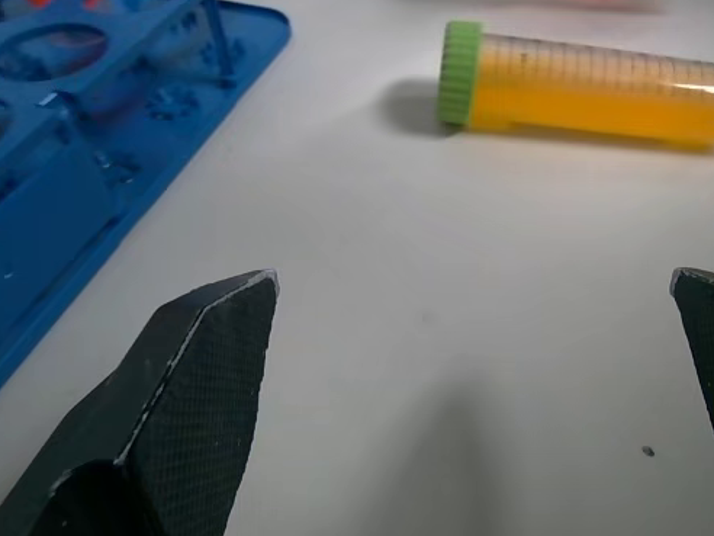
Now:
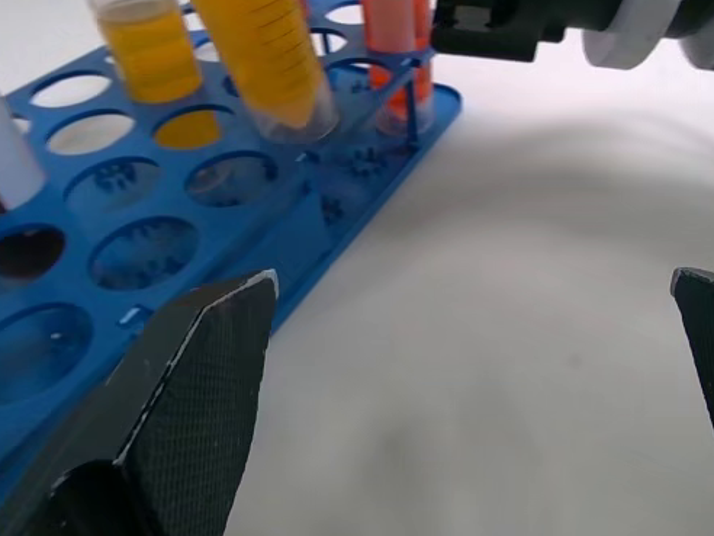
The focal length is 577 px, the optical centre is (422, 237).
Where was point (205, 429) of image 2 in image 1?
on the gripper
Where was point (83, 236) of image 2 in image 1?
out of view
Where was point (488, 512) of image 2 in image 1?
[325, 515]
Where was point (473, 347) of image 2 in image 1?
[305, 315]
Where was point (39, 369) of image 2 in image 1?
out of view
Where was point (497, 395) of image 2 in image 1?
[334, 370]
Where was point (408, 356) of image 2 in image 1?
hidden
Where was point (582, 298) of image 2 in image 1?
[431, 242]
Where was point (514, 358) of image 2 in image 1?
[354, 321]
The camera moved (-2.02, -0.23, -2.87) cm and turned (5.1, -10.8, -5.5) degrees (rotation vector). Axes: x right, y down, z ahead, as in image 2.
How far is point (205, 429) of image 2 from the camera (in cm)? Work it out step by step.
In image 1: it moves with the camera, so can't triangulate
Depth ≈ 7.1 cm
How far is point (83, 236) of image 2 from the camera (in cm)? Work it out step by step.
In image 1: out of view, so can't triangulate
Depth ≈ 15.4 cm
